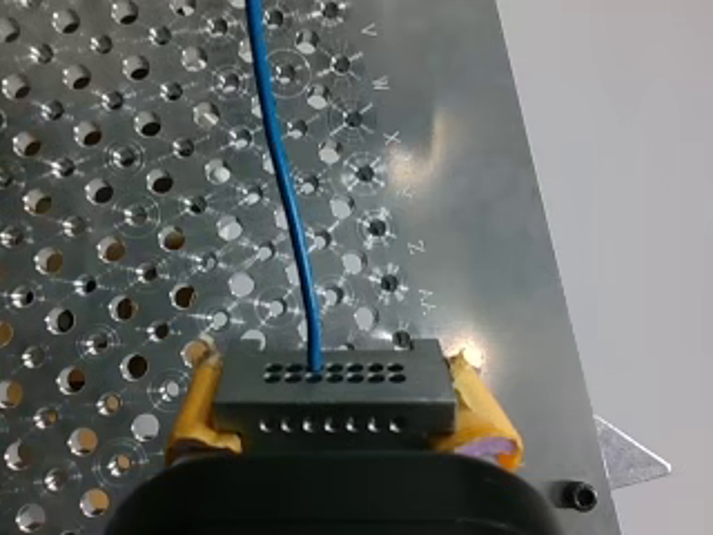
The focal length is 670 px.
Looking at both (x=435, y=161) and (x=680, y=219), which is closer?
(x=435, y=161)

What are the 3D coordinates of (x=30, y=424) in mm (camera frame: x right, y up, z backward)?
(-105, -51, -211)

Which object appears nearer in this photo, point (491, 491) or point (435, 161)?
point (491, 491)

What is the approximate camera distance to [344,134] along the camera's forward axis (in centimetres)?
24.0

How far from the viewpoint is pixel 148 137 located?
0.749 feet

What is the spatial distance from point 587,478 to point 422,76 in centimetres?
15.4

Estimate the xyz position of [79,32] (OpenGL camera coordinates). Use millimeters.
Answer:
(-95, 80, -228)

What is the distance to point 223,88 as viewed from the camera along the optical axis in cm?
23.5

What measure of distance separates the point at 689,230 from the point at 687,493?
0.10 meters

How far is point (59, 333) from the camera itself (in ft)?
0.71

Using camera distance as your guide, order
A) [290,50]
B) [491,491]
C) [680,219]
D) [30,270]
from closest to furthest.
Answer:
[491,491] → [30,270] → [290,50] → [680,219]

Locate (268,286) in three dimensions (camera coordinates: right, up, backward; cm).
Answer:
(-3.0, -0.7, -22.9)

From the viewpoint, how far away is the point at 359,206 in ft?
0.78

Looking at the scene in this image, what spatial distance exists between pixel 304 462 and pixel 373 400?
3.3 cm

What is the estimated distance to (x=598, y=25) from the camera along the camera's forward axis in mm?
267

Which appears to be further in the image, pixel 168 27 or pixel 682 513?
pixel 682 513

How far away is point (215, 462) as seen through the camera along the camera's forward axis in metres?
0.09

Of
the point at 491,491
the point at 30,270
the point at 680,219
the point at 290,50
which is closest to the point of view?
the point at 491,491

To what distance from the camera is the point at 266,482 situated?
82mm

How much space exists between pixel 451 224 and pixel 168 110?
0.11 m

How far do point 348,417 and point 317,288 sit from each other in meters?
0.12

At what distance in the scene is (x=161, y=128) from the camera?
0.23 m

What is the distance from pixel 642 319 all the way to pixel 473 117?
10.0 cm
